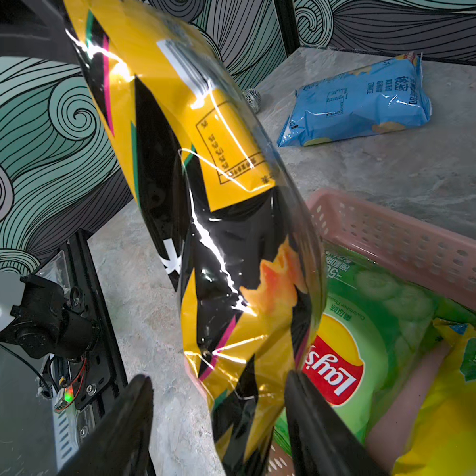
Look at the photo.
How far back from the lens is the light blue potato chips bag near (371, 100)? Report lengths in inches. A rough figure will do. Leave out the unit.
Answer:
15
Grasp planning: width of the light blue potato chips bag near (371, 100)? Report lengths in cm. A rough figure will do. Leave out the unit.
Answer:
10
